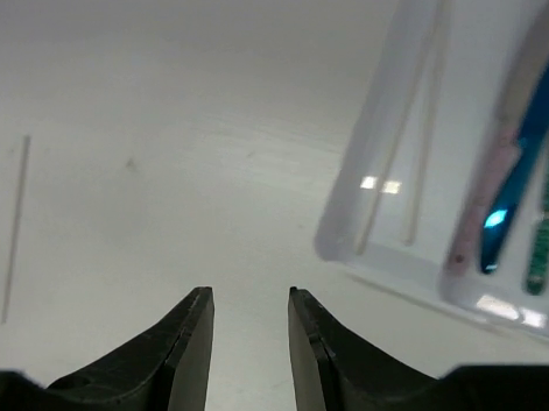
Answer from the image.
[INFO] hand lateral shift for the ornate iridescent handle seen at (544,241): Right: 20.8 centimeters.
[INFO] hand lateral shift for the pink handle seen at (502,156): Right: 18.9 centimeters.
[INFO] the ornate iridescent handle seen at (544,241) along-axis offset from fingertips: 12.6 centimeters.
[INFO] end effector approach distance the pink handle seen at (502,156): 18.6 centimeters.
